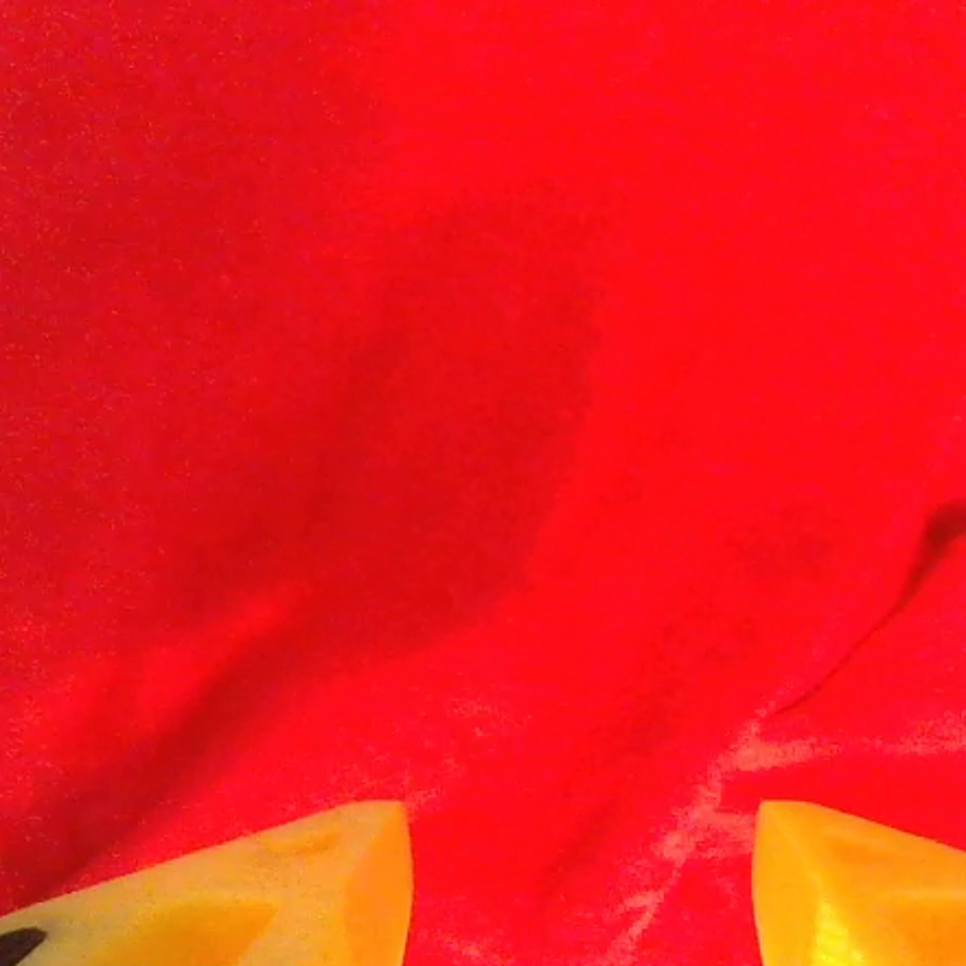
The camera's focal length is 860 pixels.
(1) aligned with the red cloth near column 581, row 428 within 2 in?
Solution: Yes.
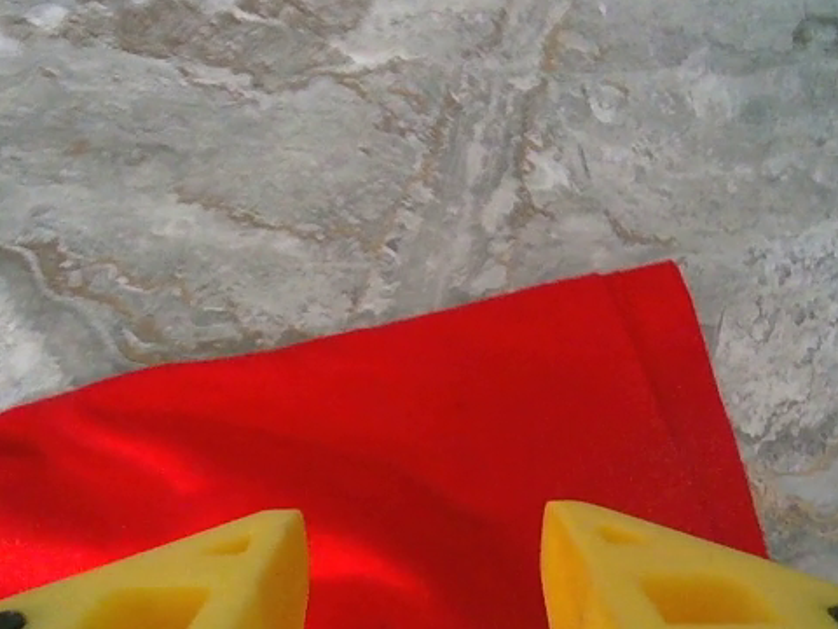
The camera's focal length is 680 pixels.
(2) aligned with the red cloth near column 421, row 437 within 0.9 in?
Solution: No.
